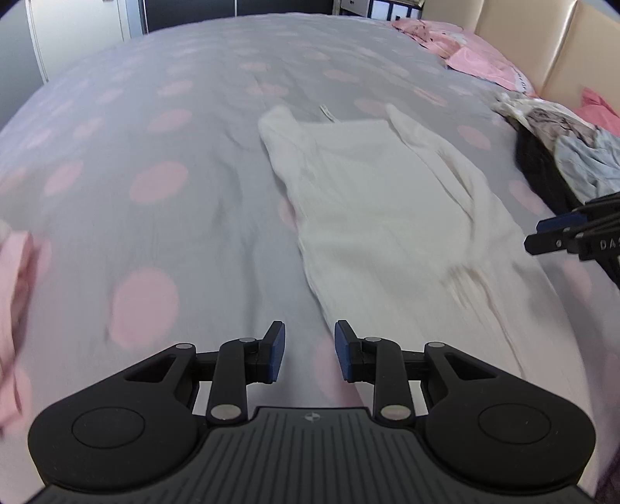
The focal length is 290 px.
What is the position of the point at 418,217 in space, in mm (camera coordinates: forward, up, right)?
(290, 45, 113)

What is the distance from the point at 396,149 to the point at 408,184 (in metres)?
0.073

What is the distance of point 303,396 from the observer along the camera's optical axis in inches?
7.25

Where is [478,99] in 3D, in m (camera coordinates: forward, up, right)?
(0.555, 0.403, 0.416)

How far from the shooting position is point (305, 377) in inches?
7.56

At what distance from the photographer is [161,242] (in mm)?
243

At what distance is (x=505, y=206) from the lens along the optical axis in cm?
32.1

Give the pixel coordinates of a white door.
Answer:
[77,22]

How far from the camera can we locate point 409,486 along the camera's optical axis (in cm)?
3.7

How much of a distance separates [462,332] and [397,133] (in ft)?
0.995

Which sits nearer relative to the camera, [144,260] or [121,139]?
[144,260]

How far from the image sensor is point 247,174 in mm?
303

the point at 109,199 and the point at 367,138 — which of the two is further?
the point at 367,138

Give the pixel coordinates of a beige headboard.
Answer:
(542,46)

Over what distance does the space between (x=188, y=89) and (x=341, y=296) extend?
18.65 inches

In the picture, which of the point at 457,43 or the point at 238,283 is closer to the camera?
the point at 238,283

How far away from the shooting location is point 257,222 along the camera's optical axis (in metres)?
0.265

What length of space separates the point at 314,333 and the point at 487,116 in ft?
1.990

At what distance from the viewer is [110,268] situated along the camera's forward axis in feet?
0.727
